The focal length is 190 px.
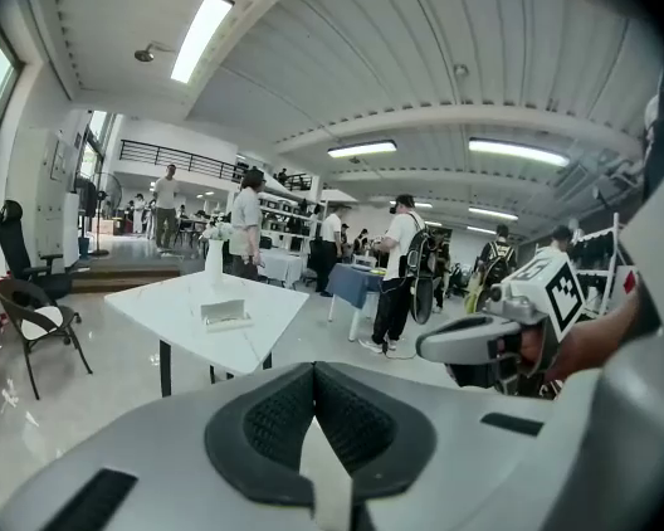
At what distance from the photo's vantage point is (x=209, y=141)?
5157mm

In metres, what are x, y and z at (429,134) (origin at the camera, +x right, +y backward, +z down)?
(1.502, -2.426, -1.984)

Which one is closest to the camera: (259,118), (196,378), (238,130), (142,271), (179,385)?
(179,385)

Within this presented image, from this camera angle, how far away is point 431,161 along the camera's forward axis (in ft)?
10.944

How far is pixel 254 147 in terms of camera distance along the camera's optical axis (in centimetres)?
336.5

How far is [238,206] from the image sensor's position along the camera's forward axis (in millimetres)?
1651

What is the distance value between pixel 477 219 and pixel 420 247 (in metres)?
5.051

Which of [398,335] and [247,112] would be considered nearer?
[398,335]

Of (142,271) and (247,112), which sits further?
(247,112)

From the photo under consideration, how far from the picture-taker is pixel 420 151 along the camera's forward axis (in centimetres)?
305.9

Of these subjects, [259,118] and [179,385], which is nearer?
[179,385]

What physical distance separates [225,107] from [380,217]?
4.516 m

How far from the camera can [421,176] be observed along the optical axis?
386.3cm

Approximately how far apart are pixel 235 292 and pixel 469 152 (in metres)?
3.824

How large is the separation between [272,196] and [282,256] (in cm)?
147.4

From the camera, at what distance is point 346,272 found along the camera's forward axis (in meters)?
2.213

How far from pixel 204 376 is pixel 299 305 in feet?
3.160

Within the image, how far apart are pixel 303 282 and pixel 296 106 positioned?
10.975 feet

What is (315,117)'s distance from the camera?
256.5 cm

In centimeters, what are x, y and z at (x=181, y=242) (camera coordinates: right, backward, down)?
(-396.8, -414.4, -66.3)

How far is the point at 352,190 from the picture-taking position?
5.514 metres

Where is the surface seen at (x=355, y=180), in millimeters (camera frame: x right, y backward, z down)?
(685, -5173, -2414)

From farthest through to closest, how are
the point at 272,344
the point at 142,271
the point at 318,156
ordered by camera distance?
the point at 318,156, the point at 142,271, the point at 272,344
